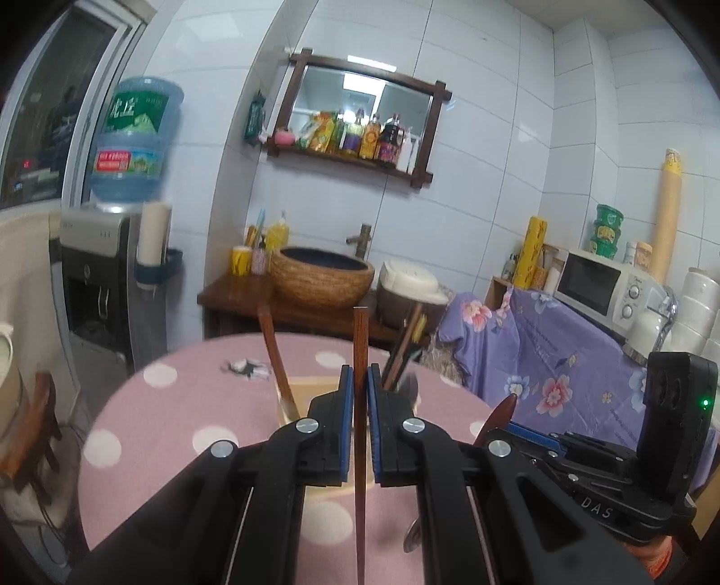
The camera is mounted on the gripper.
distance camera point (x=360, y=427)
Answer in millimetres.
114 mm

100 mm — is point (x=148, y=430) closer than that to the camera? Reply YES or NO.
NO

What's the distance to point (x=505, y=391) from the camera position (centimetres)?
95.7 cm

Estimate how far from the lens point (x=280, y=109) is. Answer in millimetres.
981 mm

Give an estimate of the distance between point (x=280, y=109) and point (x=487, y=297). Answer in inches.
55.8 in

